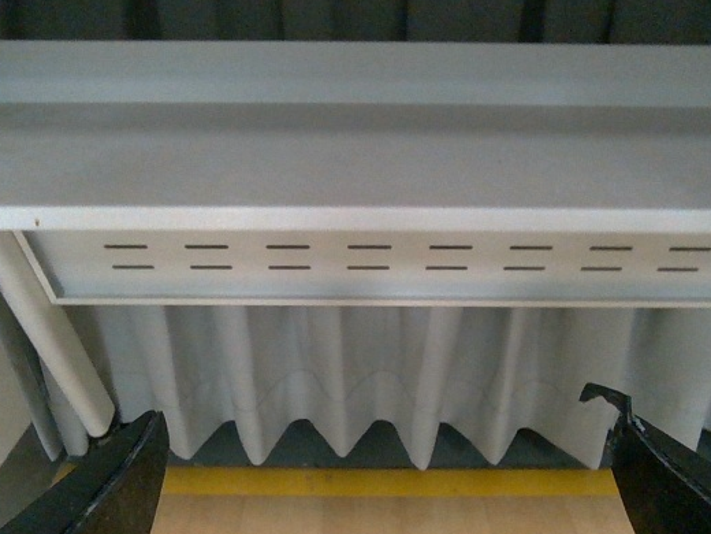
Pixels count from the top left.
point (702, 445) distance from point (685, 333) (cm): 16
point (460, 484) distance from viewpoint (cm): 79
straight-line distance point (260, 336) to point (81, 429) (cm): 28
point (702, 445) distance from lens (cm): 75
real distance point (531, 375) to point (655, 501) (cm): 77
farther-by point (685, 333) vs point (655, 501) (cm): 67
estimated depth of point (531, 375) (cm): 81
